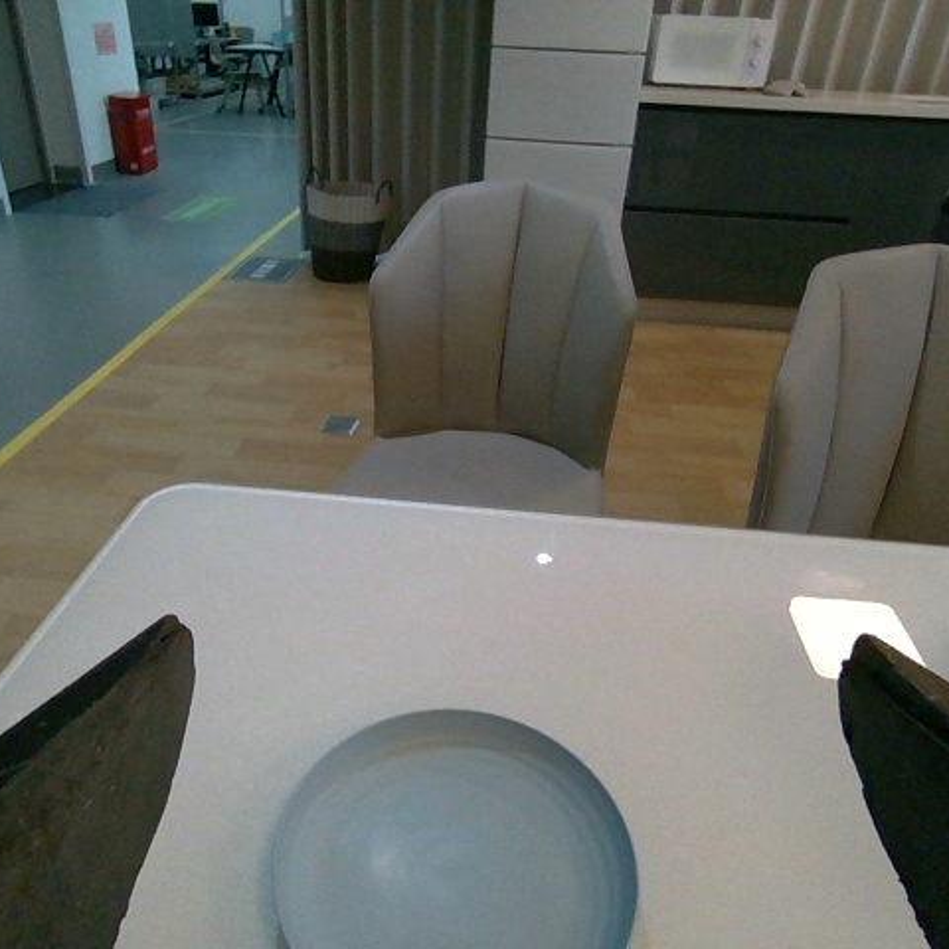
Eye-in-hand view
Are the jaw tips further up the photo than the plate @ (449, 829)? yes
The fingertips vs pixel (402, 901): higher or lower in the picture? higher
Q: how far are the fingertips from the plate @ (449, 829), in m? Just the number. 0.416
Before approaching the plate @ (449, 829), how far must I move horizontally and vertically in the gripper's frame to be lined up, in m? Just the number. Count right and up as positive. (-0.004, -0.347)
